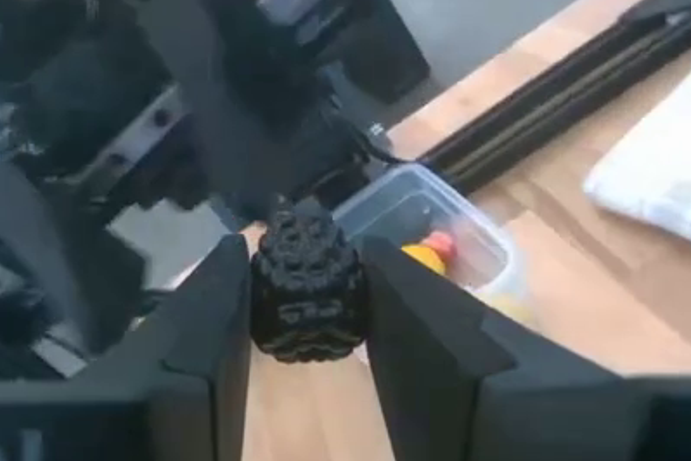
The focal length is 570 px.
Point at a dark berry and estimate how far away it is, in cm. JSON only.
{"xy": [305, 281], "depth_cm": 9.3}
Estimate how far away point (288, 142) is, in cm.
16.9
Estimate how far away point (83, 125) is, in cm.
19.1
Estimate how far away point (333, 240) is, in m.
0.099
